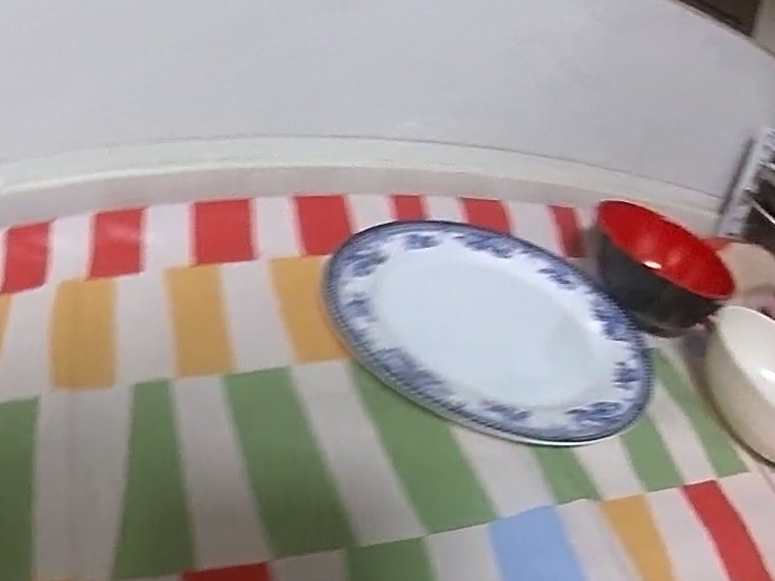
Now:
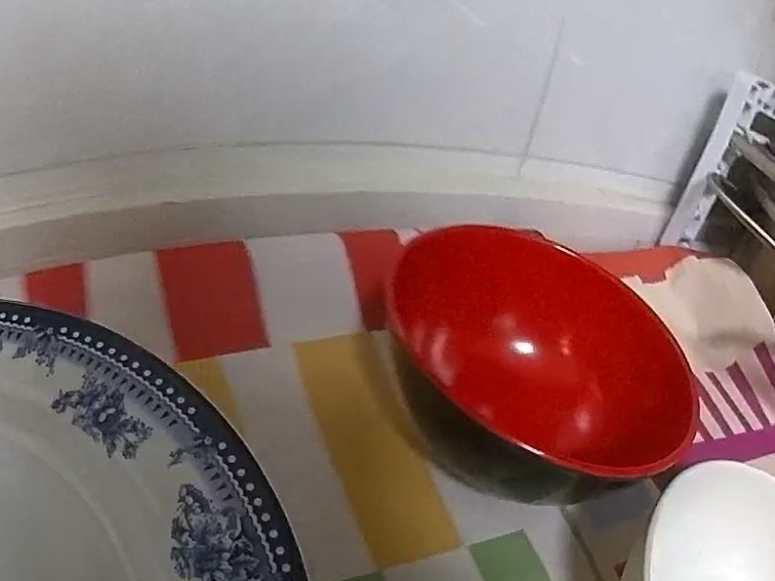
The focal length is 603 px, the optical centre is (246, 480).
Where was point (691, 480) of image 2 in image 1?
[736, 314]
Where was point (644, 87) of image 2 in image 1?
[704, 136]
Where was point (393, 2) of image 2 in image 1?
[578, 82]
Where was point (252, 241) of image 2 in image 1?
[504, 202]
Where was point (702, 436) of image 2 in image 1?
hidden
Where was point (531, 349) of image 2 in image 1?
[652, 266]
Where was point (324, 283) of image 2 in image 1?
[542, 229]
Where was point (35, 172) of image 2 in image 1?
[392, 141]
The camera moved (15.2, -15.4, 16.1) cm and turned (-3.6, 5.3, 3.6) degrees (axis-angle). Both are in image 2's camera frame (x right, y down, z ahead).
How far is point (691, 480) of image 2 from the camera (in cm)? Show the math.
In image 1: (736, 314)
Lens distortion: too large to triangulate
Depth by eye ≈ 16.2 cm
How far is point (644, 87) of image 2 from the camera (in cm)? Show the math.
In image 1: (704, 136)
Lens distortion: too large to triangulate
Depth by eye ≈ 23.8 cm
